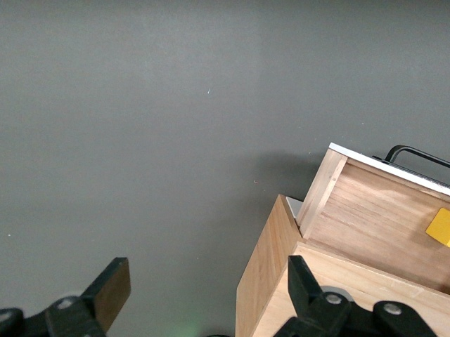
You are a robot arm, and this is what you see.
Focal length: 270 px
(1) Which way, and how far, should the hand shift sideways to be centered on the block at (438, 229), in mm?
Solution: right 339
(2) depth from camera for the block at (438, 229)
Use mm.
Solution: 421
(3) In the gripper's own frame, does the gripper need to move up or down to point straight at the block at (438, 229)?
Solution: down
